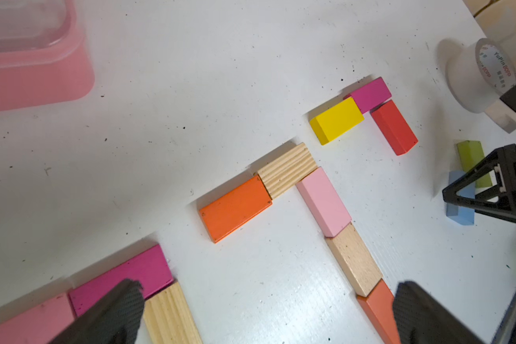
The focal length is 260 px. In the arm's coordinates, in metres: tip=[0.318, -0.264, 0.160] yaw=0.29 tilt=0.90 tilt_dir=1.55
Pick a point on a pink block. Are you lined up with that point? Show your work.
Pink block: at (324, 203)
Going straight down, the gripper lands at: (209, 271)
Offset right in the image ≈ 0.104 m
Offset up in the image ≈ 0.056 m
Image right, in the arm's axes = (cos(yaw), sin(yaw)) = (cos(0.29), sin(0.29)) = (0.958, 0.286)
Image up, in the arm's axes = (-sin(yaw), cos(yaw)) = (-0.286, 0.958)
Move = offset right × image right + offset up × image up = 0.104 × (0.958, 0.286) + 0.056 × (-0.286, 0.958) = (0.084, 0.083) m
Target = tip + move = (0.318, -0.264) + (0.084, 0.083) = (0.402, -0.181) m
Distance to move = √(0.084² + 0.083²) = 0.118 m
Lined up (within 0.02 m)? 0.118 ≥ 0.02, so no
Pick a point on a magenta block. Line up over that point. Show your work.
Magenta block: at (146, 268)
Going straight down, the gripper lands at: (209, 271)
Offset right in the image ≈ -0.048 m
Offset up in the image ≈ 0.004 m
Image right, in the arm's axes = (cos(yaw), sin(yaw)) = (cos(0.29), sin(0.29)) = (0.958, 0.286)
Image up, in the arm's axes = (-sin(yaw), cos(yaw)) = (-0.286, 0.958)
Move = offset right × image right + offset up × image up = -0.048 × (0.958, 0.286) + 0.004 × (-0.286, 0.958) = (-0.047, -0.010) m
Target = tip + move = (0.318, -0.264) + (-0.047, -0.010) = (0.271, -0.274) m
Distance to move = √((-0.047)² + (-0.010)²) = 0.048 m
Lined up before moving (within 0.02 m)? 0.048 ≥ 0.02, so no
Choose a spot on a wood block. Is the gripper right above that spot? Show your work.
Wood block: at (173, 330)
Going straight down, the gripper lands at: (209, 271)
Offset right in the image ≈ -0.025 m
Offset up in the image ≈ -0.034 m
Image right, in the arm's axes = (cos(yaw), sin(yaw)) = (cos(0.29), sin(0.29)) = (0.958, 0.286)
Image up, in the arm's axes = (-sin(yaw), cos(yaw)) = (-0.286, 0.958)
Move = offset right × image right + offset up × image up = -0.025 × (0.958, 0.286) + (-0.034) × (-0.286, 0.958) = (-0.014, -0.040) m
Target = tip + move = (0.318, -0.264) + (-0.014, -0.040) = (0.304, -0.304) m
Distance to move = √((-0.014)² + (-0.040)²) = 0.042 m
Lined up (within 0.02 m)? 0.042 ≥ 0.02, so no
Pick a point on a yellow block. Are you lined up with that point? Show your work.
Yellow block: at (338, 120)
Going straight down, the gripper lands at: (209, 271)
Offset right in the image ≈ 0.126 m
Offset up in the image ≈ 0.142 m
Image right, in the arm's axes = (cos(yaw), sin(yaw)) = (cos(0.29), sin(0.29)) = (0.958, 0.286)
Image up, in the arm's axes = (-sin(yaw), cos(yaw)) = (-0.286, 0.958)
Move = offset right × image right + offset up × image up = 0.126 × (0.958, 0.286) + 0.142 × (-0.286, 0.958) = (0.080, 0.172) m
Target = tip + move = (0.318, -0.264) + (0.080, 0.172) = (0.398, -0.092) m
Distance to move = √(0.080² + 0.172²) = 0.190 m
Lined up (within 0.02 m)? 0.190 ≥ 0.02, so no
